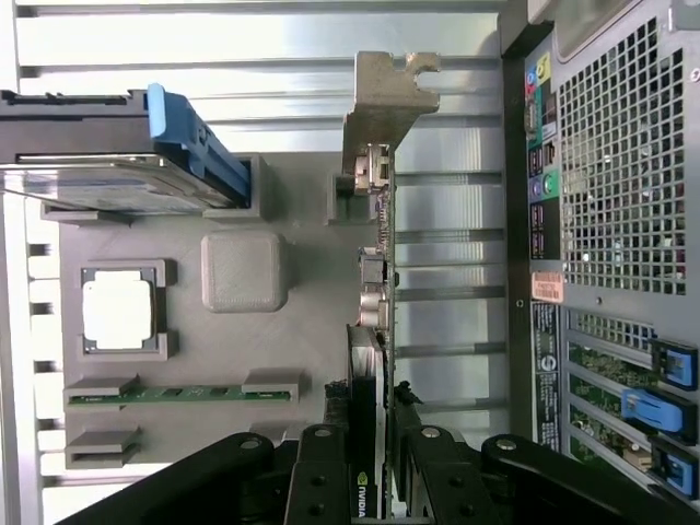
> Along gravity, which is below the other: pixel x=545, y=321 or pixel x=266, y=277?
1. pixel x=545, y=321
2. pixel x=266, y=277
1
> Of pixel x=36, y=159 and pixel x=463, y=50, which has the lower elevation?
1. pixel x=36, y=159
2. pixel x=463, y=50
2
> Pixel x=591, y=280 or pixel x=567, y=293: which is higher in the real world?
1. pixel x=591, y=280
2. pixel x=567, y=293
1
